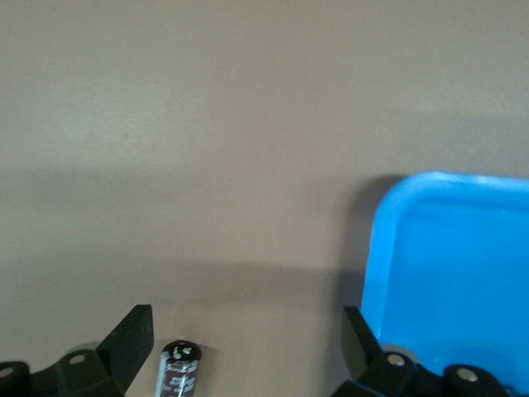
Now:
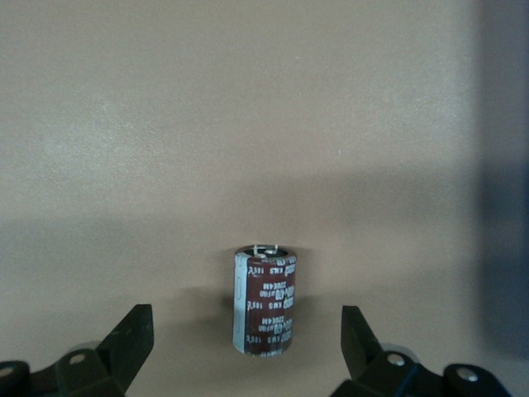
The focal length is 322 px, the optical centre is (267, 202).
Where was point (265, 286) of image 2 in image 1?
[173, 379]
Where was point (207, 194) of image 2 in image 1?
[154, 304]
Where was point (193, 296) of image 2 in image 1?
hidden
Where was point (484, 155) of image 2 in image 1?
[336, 312]
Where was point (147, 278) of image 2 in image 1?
hidden
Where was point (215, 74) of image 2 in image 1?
[169, 232]
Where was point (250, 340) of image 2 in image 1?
out of view
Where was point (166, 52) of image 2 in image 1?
[140, 213]
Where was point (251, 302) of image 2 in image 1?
[165, 385]
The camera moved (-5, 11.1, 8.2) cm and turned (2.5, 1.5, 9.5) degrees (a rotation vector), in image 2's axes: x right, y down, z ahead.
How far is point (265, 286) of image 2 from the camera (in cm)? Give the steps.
In image 1: (173, 379)
Lens distortion: small
Without the rotation = (173, 379) rotated by (-2.5, -1.5, -9.5) degrees = (194, 413)
Shift in y = 413 - 286 = 127 px
Pixels from centre = 413 - 202 = 211 px
Depth = (focal length * move down - pixels from centre * move ahead) / shift = (322 * 11.1 - 211 * 8.2) / 127 = (3574.2 - 1730.2) / 127 = 1844 / 127 = 14.5 cm
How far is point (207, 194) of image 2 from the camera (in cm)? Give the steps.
In image 1: (154, 304)
Lens distortion: small
Without the rotation = (154, 304) rotated by (-2.5, -1.5, -9.5) degrees = (163, 339)
Shift in y = 339 - 194 = 145 px
Pixels from centre = 339 - 202 = 137 px
Depth = (focal length * move down - pixels from centre * move ahead) / shift = (322 * 11.1 - 137 * 8.2) / 145 = (3574.2 - 1123.4) / 145 = 2450.8 / 145 = 16.9 cm
